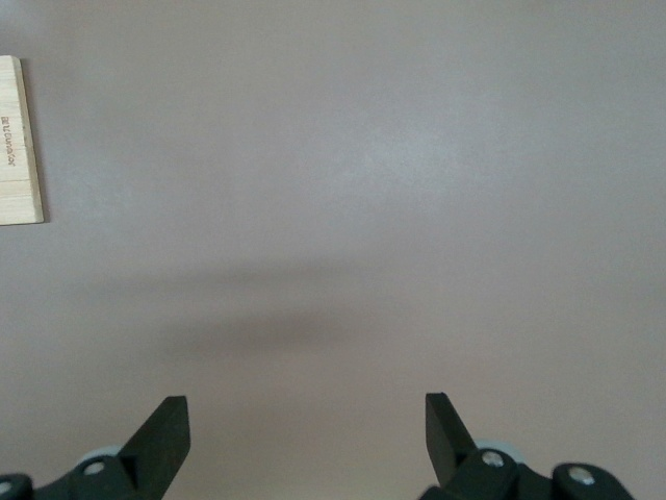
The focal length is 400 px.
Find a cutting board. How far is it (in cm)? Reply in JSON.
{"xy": [18, 142], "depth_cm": 58.4}
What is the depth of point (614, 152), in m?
0.574
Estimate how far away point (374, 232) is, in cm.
59.8
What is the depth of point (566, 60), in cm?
56.0
